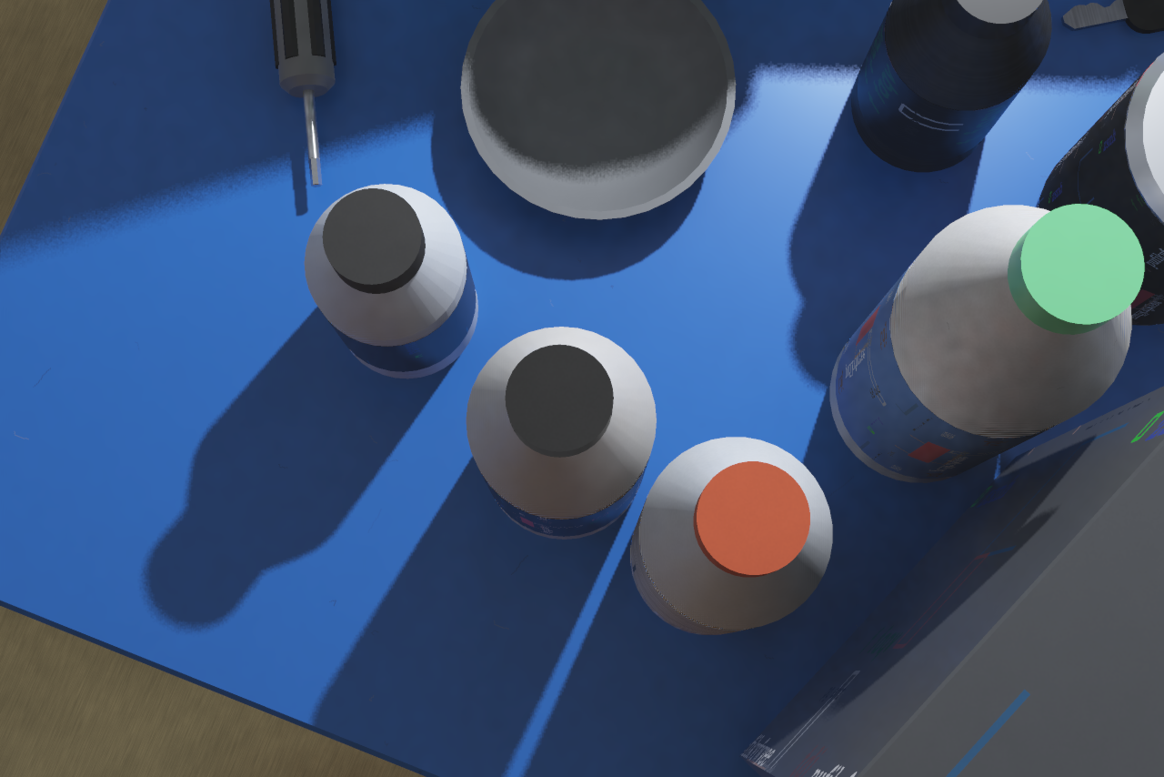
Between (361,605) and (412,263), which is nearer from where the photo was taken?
(412,263)

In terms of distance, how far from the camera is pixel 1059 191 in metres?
0.59

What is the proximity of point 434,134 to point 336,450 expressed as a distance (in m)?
0.12

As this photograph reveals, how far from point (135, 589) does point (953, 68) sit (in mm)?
332

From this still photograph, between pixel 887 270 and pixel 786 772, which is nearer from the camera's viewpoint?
pixel 786 772

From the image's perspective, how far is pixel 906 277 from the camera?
48.0 centimetres

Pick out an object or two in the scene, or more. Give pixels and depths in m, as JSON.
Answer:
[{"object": "bottle", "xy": [562, 430], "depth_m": 0.464}]

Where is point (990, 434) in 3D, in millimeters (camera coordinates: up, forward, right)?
(-13, 480, 116)

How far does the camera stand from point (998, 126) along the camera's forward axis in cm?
62.6

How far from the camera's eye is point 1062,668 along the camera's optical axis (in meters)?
0.38

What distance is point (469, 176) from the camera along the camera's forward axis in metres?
0.62

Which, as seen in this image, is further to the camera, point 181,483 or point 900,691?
point 181,483

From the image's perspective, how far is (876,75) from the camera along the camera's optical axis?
22.74 inches

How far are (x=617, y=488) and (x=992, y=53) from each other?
0.592ft

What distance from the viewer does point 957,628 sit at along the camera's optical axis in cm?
42.2

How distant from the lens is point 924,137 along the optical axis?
585 millimetres

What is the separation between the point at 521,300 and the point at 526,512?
12.0 cm

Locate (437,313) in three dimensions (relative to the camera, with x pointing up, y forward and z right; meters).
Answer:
(0.024, 0.537, -0.046)
